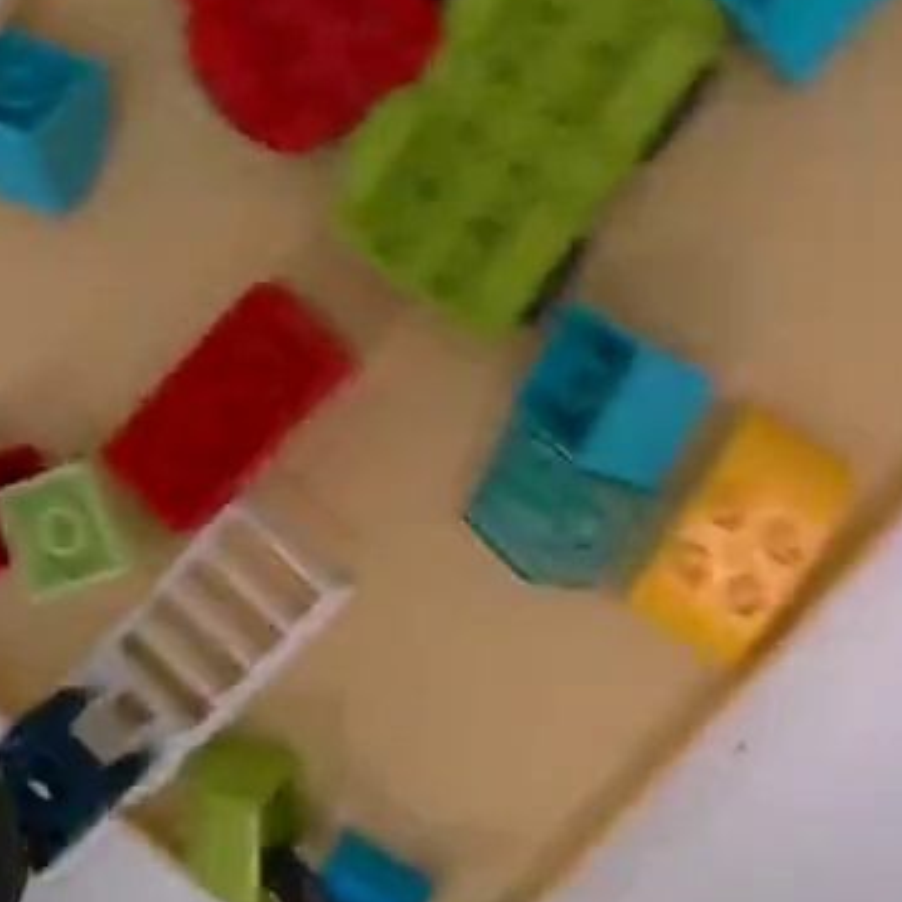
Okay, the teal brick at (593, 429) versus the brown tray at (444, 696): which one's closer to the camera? Of the teal brick at (593, 429) and the brown tray at (444, 696), the camera is closer to the teal brick.
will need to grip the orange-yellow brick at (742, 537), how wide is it The breadth of the orange-yellow brick at (742, 537) is about 3.6 cm.
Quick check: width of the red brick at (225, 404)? The red brick at (225, 404) has a width of 3.5 cm.
